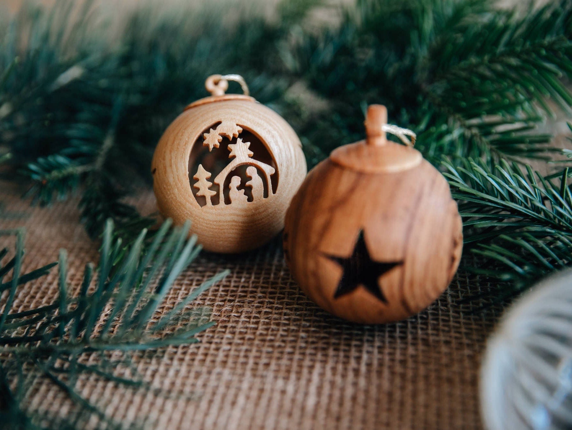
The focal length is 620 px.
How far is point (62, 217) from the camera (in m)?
0.303
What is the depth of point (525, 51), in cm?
25.0
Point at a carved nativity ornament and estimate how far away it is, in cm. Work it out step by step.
Pixel: (227, 170)
Opposite edges: (223, 77), (232, 252)
Span in the image = √((232 - 223)² + (252 - 77)²) = 175 px
Actual span ≈ 6.7 cm
Distance from the camera = focal length · actual span / span in the image = 620 · 6.7 / 175 = 23.7 cm
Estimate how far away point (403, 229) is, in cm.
18.8
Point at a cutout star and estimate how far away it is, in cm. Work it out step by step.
Pixel: (361, 270)
Opposite edges: (323, 254), (386, 299)
Span in the image = √((386 - 323)² + (299 - 254)²) = 77 px
Actual span ≈ 2.6 cm
Distance from the camera = focal length · actual span / span in the image = 620 · 2.6 / 77 = 20.9 cm
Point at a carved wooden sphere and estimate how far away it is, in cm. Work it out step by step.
Pixel: (373, 230)
Opposite edges: (368, 323), (380, 107)
Span in the image = √((380 - 368)² + (323 - 107)²) = 216 px
Actual span ≈ 6.7 cm
Distance from the camera = focal length · actual span / span in the image = 620 · 6.7 / 216 = 19.2 cm
